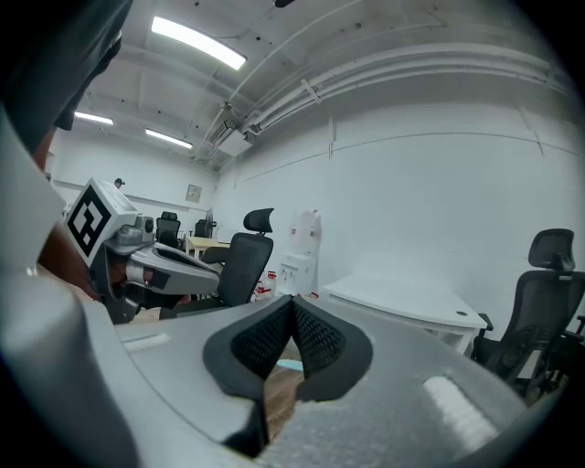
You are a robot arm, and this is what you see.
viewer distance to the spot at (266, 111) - 1.6 m
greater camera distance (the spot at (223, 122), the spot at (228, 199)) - the spot at (228, 199)
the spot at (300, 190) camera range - 1.8 m
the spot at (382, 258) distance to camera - 1.0 m
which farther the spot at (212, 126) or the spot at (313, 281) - the spot at (212, 126)
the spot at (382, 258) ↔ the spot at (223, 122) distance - 3.2 m
